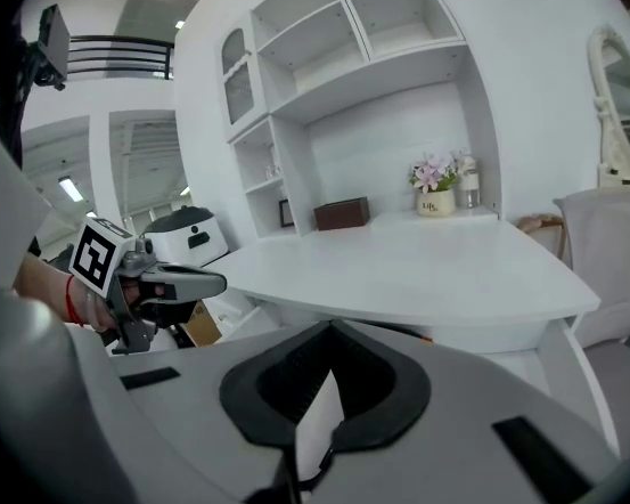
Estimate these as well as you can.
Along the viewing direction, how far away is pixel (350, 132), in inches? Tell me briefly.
In this image, the depth of pixel (350, 132) is roughly 25.5 in.
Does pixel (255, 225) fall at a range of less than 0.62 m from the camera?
no
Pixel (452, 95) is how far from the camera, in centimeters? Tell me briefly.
From the lens, pixel (452, 95) is about 37.2 cm away.
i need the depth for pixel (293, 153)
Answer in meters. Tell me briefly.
The z-distance from the camera to pixel (293, 153) is 0.661 m.
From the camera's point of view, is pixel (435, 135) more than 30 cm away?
yes
